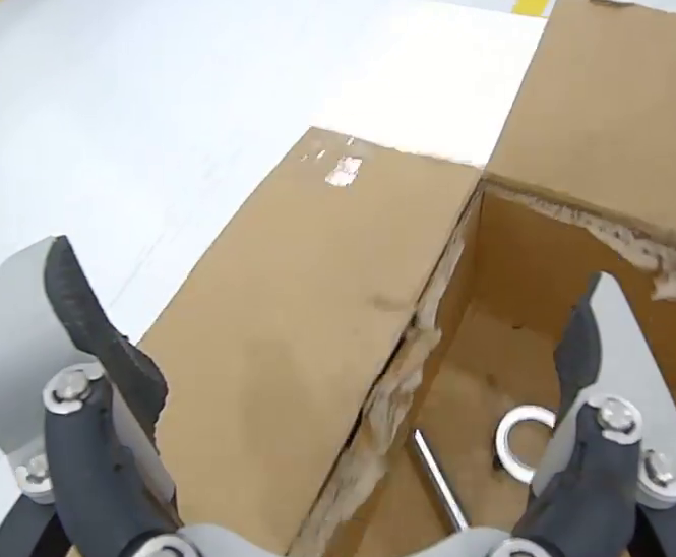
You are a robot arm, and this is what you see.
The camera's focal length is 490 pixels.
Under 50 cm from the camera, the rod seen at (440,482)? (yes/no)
Yes.
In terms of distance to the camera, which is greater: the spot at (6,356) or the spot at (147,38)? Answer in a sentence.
It would be the spot at (147,38).
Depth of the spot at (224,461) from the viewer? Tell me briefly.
22.1 cm, roughly.
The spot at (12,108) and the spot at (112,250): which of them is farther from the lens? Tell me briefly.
The spot at (12,108), I'd say.
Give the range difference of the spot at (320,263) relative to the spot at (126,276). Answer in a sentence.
Depth difference is -104.9 cm.
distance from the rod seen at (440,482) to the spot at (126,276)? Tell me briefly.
117.3 cm
